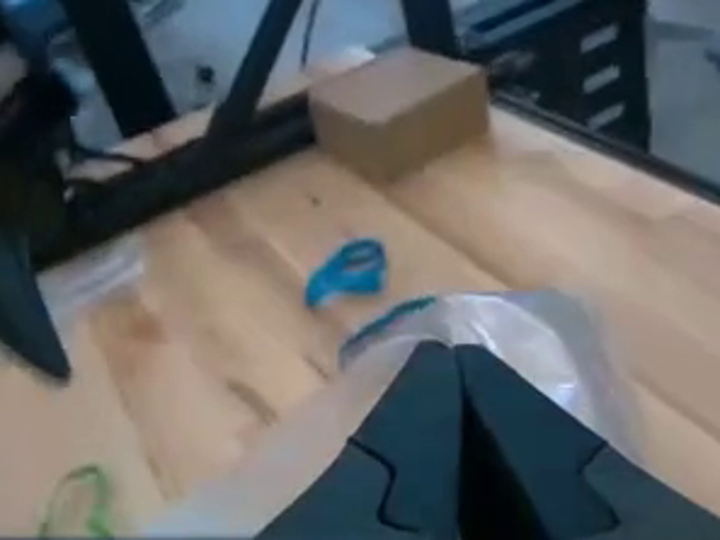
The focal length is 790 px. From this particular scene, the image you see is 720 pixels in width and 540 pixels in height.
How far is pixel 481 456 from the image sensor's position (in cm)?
8.2

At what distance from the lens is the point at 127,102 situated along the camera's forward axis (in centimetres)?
97.0

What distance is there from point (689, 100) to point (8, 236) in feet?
6.86

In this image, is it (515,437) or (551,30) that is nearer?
(515,437)

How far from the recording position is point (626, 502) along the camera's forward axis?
63 mm

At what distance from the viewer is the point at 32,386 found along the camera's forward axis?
506mm

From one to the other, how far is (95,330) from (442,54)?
382mm

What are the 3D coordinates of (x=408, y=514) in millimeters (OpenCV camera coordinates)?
(4, 19, 61)

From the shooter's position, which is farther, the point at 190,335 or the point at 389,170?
the point at 389,170

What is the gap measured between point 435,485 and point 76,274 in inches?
22.87

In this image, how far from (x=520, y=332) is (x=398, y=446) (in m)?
0.35

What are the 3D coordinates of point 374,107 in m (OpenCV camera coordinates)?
(0.012, -0.124, 0.597)

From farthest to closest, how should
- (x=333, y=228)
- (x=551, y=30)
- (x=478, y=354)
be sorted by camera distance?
(x=551, y=30)
(x=333, y=228)
(x=478, y=354)

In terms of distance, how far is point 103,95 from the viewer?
3.158 feet

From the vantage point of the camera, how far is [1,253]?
0.723ft

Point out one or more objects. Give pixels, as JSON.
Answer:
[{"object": "clear bag", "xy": [507, 345]}]

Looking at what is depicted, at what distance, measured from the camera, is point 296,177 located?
0.64 m

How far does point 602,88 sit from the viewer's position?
793 mm
